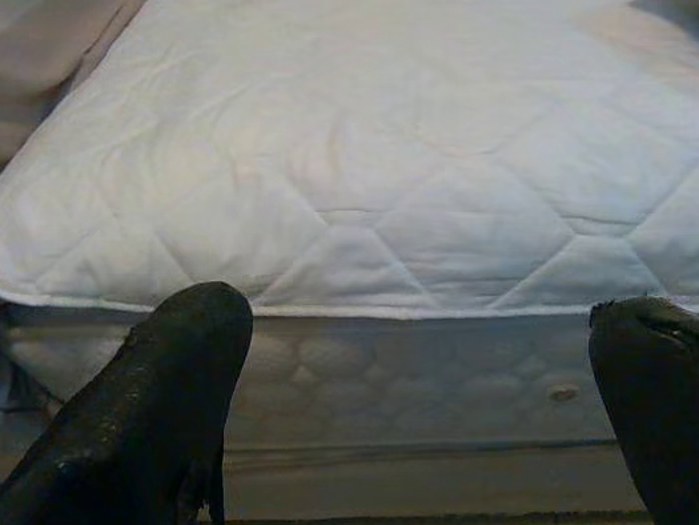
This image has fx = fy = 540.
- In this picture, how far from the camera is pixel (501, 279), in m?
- Pixel (501, 279) sits about 0.395 meters away.
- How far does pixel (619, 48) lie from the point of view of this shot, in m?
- About 0.478 meters from the camera.
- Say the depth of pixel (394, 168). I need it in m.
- Approximately 0.429 meters.
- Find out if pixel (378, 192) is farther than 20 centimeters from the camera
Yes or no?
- yes
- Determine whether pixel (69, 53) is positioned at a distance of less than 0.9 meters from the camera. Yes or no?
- yes
